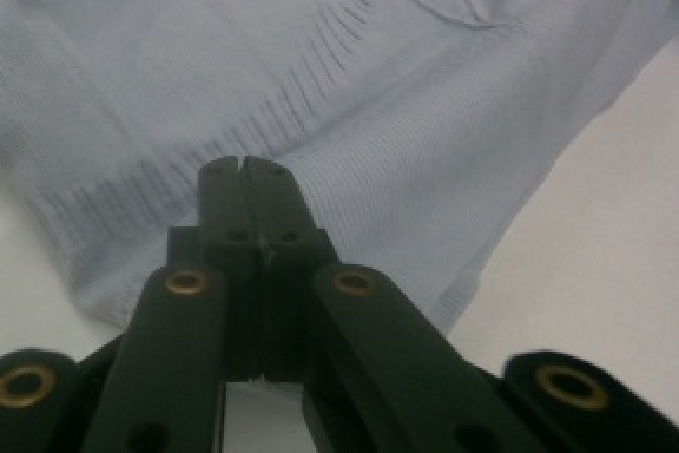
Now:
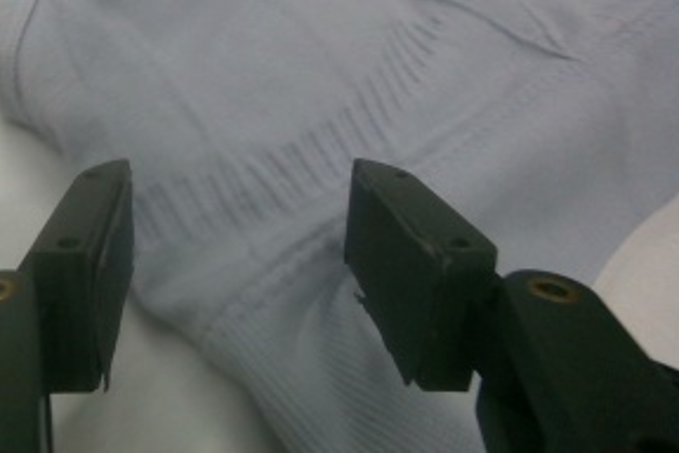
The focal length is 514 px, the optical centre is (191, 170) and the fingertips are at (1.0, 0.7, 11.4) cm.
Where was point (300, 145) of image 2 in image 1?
[223, 140]
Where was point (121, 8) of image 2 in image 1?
[45, 8]
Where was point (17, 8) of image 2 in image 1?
out of view
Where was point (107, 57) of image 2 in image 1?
[29, 62]
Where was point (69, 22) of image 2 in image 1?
out of view
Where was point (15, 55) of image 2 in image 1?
out of view
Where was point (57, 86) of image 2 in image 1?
out of view
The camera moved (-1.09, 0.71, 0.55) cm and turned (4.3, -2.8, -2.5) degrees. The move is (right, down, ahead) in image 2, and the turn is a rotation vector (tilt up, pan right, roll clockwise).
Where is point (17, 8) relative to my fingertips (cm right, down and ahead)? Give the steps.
Match in image 1: out of view, so can't triangulate
Estimated depth ≈ 12.1 cm
Right of the camera = (x - centre x) × depth / focal length = (17 - 191) × 12.1 / 514 = -4.1 cm
Down from the camera = (y - centre y) × depth / focal length = (8 - 170) × 12.1 / 514 = -3.8 cm
Offset = (right, down, depth) - fingertips = (-4.1, -3.8, 12.1) - (1.0, 0.7, 11.4) = (-5.1, -4.5, 0.7) cm
Would the fingertips close on that exact spot? no
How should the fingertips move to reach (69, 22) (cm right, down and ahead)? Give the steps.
Match in image 1: out of view, so can't triangulate
Estimated depth ≈ 12.6 cm
Right of the camera = (x - centre x) × depth / focal length = (69 - 191) × 12.6 / 514 = -3.0 cm
Down from the camera = (y - centre y) × depth / focal length = (22 - 170) × 12.6 / 514 = -3.6 cm
Offset = (right, down, depth) - fingertips = (-3.0, -3.6, 12.6) - (1.0, 0.7, 11.4) = (-4.0, -4.3, 1.2) cm
Would the fingertips close on that exact spot? no
